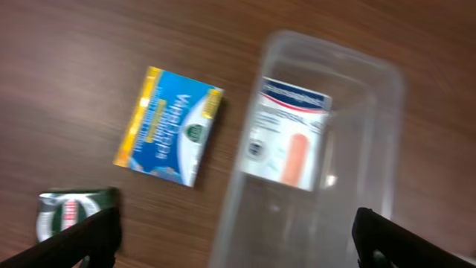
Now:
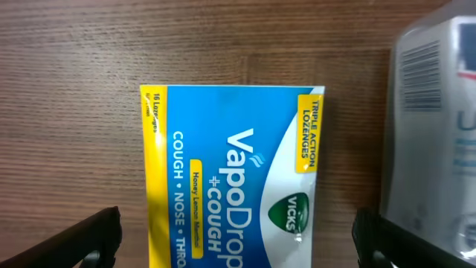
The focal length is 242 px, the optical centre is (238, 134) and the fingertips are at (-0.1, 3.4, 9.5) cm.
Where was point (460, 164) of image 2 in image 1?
[257, 122]
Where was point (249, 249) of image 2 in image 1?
[174, 144]
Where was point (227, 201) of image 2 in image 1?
[170, 120]
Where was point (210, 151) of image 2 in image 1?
[170, 98]
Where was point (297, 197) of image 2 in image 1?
[199, 127]
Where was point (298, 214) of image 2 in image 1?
[198, 133]
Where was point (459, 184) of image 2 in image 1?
[255, 129]
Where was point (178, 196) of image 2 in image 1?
[150, 112]
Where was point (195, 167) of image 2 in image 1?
[161, 102]
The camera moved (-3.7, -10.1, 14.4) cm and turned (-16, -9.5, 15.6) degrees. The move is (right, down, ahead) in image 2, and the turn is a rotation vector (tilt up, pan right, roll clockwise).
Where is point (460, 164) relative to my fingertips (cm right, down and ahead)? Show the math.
Same point in image 1: (257, 122)
Lens distortion: small
Corrected for the turn = (257, 122) rotated by (16, 9.5, -15.6) degrees = (286, 40)
Shift in x = 286 − 460 = -174 px
Pixels from centre = 286 − 238 = 48 px
Depth = (focal length × move right − pixels from centre × move ahead) ÷ shift = (242 × (-3.7) − 48 × 14.4) ÷ (-174) = (-895.4 − 691.2) ÷ (-174) = -1586.6 ÷ (-174) = 9.1 cm
Right of the camera = (x − centre x) × depth ÷ focal length = (460 − 238) × 9.1 ÷ 242 = 8.3 cm
Down from the camera = (y − centre y) × depth ÷ focal length = (164 − 134) × 9.1 ÷ 242 = 1.1 cm
From the fingertips = (right, down, depth) − fingertips = (8.3, 1.1, 9.1) − (-0.1, 3.4, 9.5) = (8.4, -2.3, -0.4) cm
Would closing now pinch that exact spot? no
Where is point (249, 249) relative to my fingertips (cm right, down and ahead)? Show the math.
Same point in image 1: (174, 144)
Lens distortion: small
Corrected for the turn = (174, 144) rotated by (16, 9.5, -15.6) degrees = (210, 88)
Shift in y = 88 − 249 = -161 px
Pixels from centre = 88 − 134 = -46 px
Depth = (focal length × move down − pixels from centre × move ahead) ÷ shift = (242 × (-10.1) − (-46) × 14.4) ÷ (-161) = (-2444.2 − (-662.4)) ÷ (-161) = -1781.8 ÷ (-161) = 11.1 cm
Right of the camera = (x − centre x) × depth ÷ focal length = (249 − 238) × 11.1 ÷ 242 = 0.5 cm
Down from the camera = (y − centre y) × depth ÷ focal length = (249 − 134) × 11.1 ÷ 242 = 5.3 cm
From the fingertips = (right, down, depth) − fingertips = (0.5, 5.3, 11.1) − (-0.1, 3.4, 9.5) = (0.6, 1.9, 1.6) cm
Would closing now pinch that exact spot? no
